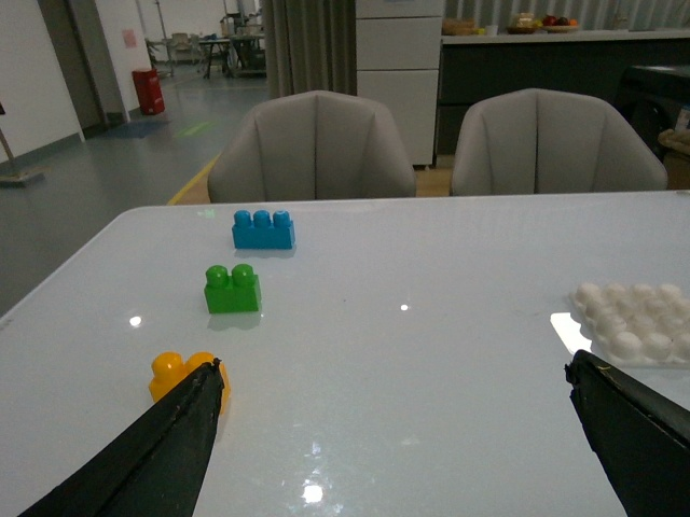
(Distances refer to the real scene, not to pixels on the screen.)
As the crow flies, point 435,455 to point 607,152 is ninety centimetres.
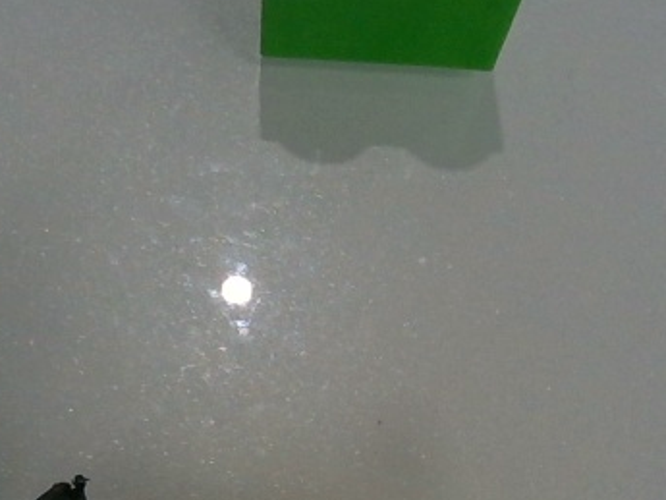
As the crow flies, point 51,124 to point 172,74 is three centimetres.
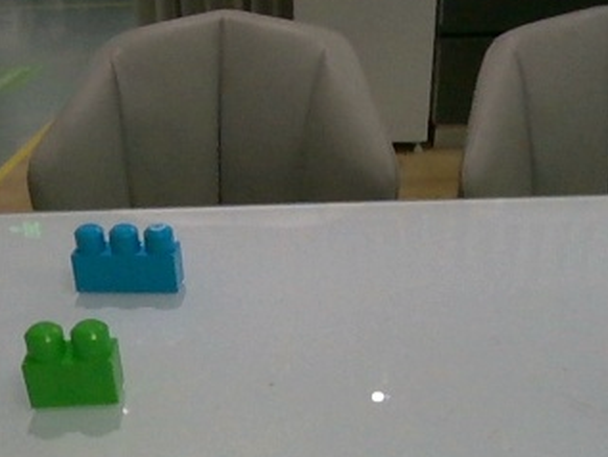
As the crow flies, point 96,173 to point 570,47 is sixty-five centimetres.
